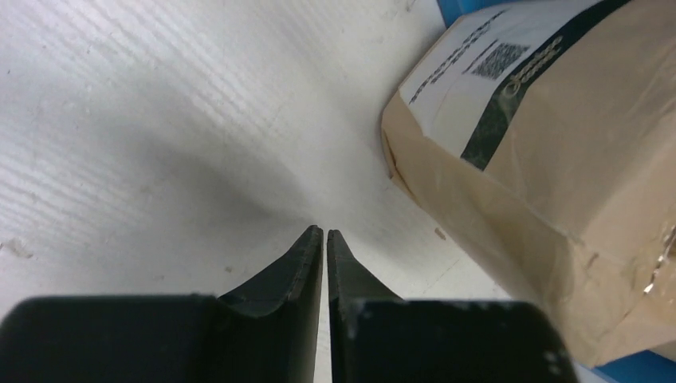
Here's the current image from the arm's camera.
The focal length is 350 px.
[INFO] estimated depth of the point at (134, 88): 12 cm
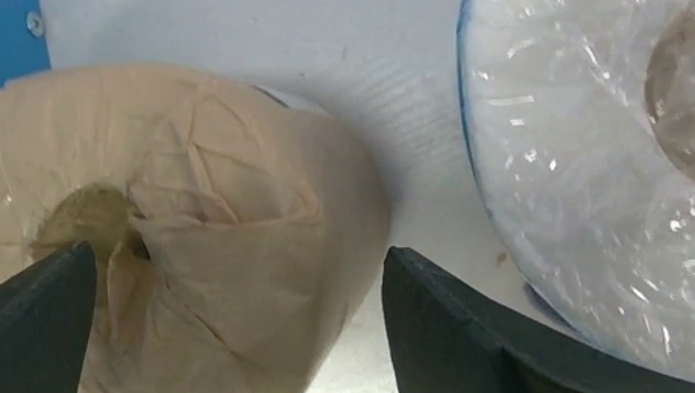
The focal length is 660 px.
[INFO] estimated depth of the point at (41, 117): 14 cm
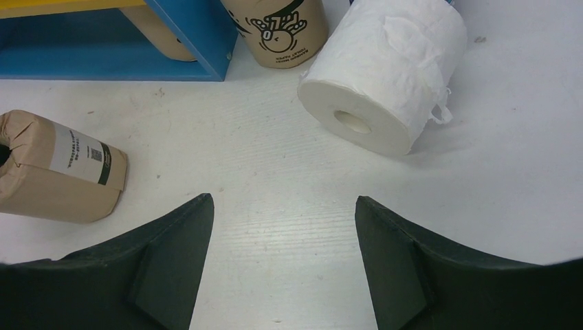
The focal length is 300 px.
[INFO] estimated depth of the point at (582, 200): 24 cm
